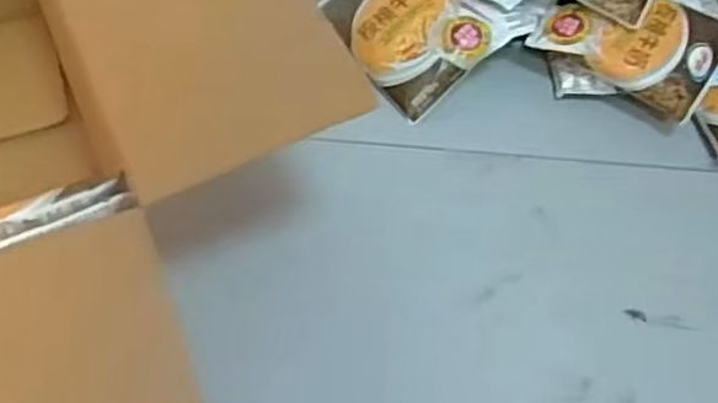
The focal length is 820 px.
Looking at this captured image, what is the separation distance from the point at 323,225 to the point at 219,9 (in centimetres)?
16.5

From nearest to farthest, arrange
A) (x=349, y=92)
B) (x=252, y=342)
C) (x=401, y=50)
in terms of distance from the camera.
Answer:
(x=349, y=92), (x=252, y=342), (x=401, y=50)

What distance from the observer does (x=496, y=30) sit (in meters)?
0.635

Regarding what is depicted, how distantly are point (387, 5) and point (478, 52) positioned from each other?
0.264 feet

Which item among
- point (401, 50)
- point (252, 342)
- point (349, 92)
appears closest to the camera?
point (349, 92)

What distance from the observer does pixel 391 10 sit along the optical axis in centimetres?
64.2

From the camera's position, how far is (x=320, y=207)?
0.559 meters

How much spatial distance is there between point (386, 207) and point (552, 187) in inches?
4.50

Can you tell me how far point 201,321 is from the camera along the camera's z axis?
547mm

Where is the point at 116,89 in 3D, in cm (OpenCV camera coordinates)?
(-13.8, -6.4, 45.9)

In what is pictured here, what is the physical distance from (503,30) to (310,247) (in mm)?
233

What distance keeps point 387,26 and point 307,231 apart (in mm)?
184

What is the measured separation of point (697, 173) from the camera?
0.625m

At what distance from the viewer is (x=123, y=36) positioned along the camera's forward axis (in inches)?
18.58

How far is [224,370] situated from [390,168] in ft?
0.579

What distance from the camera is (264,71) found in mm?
454

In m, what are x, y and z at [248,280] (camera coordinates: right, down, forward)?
(-0.075, 0.054, 0.557)

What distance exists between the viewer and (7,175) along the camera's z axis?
0.557 meters

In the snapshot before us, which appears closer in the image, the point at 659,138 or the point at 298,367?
the point at 298,367

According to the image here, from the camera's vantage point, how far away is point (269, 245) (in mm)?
558

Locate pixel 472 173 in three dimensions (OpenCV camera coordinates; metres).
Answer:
(0.076, -0.019, 0.559)

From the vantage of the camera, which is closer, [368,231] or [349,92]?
[349,92]

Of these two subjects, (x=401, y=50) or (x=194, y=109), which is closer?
(x=194, y=109)
